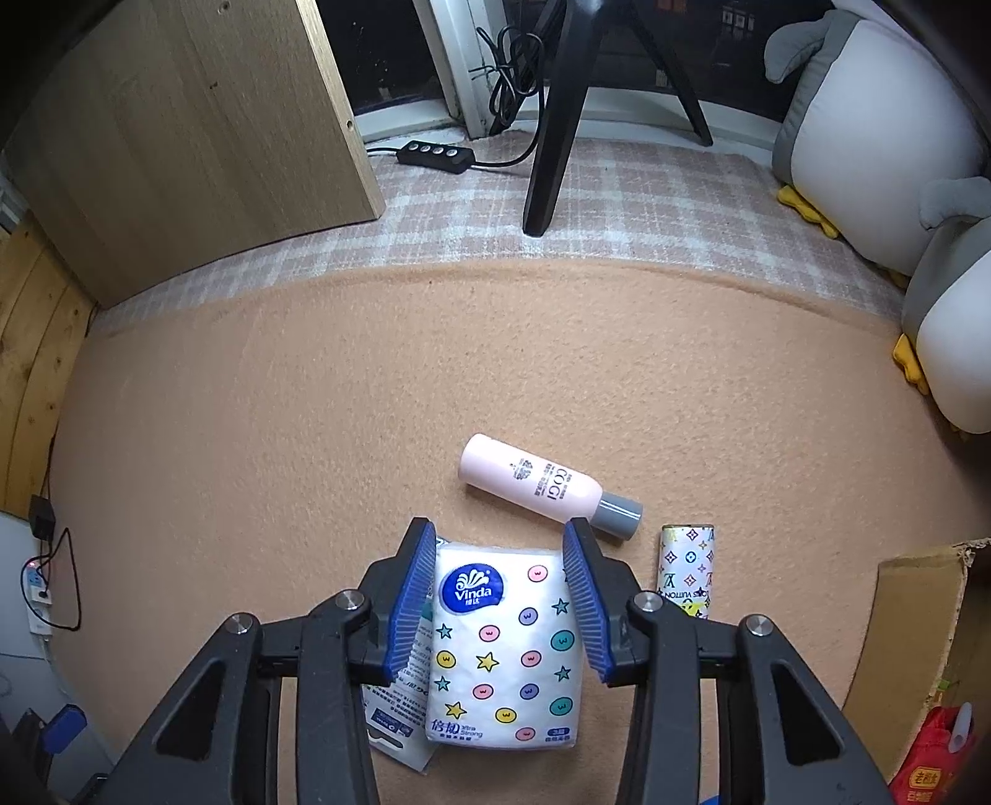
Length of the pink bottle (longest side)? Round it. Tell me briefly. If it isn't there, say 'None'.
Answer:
Around 0.07 meters long.
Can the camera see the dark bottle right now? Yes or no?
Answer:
No
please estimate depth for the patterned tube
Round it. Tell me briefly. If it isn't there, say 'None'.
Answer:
0.13 meters.
